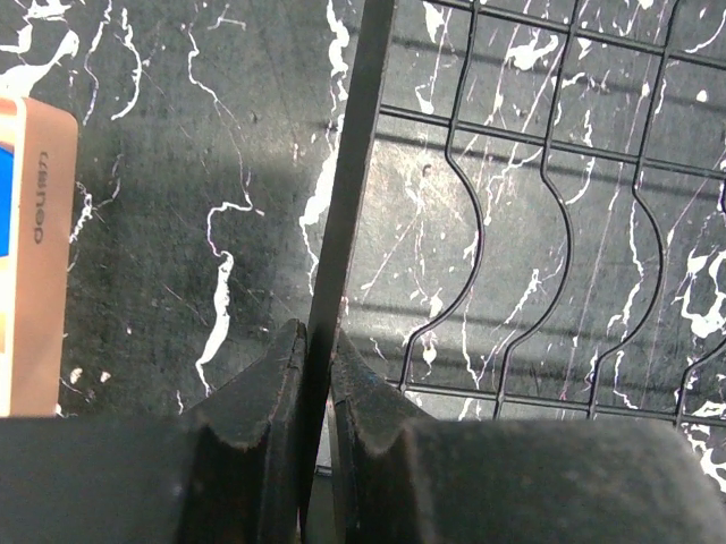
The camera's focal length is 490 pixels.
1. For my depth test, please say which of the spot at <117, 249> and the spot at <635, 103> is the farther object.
the spot at <635, 103>
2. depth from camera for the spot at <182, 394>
approximately 0.203m
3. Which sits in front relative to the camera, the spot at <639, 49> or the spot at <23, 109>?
the spot at <23, 109>
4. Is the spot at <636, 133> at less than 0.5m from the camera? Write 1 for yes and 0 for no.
1
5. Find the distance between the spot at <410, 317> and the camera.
approximately 0.215m
